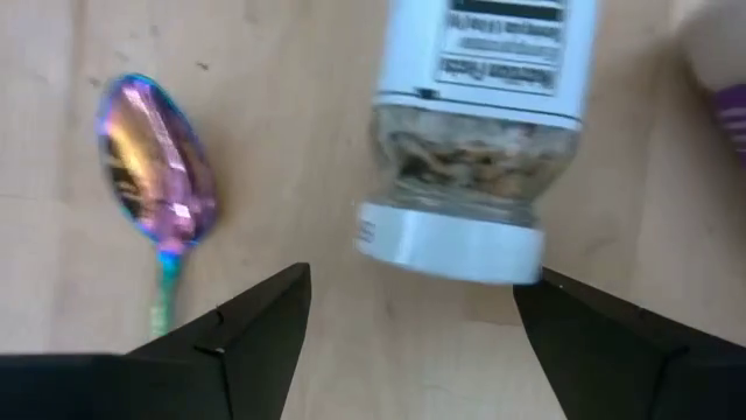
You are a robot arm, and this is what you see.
What's the forward offset of the spoon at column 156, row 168 from the fingertips along the tool axis (mm)? Reply in plain English. Approximately 10 mm.
For the spoon, what's the left/right correction for the gripper (mm)? Reply in plain English. 73 mm to the left or so.
Estimate the gripper-frame move that brings the fingertips to the white lid. Use mm. Reply in plain English. 6 mm to the right, 23 mm up and 29 mm back.
vertical offset, wrist-cam image, gripper line to the spoon
Use mm. Reply in plain English. A correction of 30 mm up.
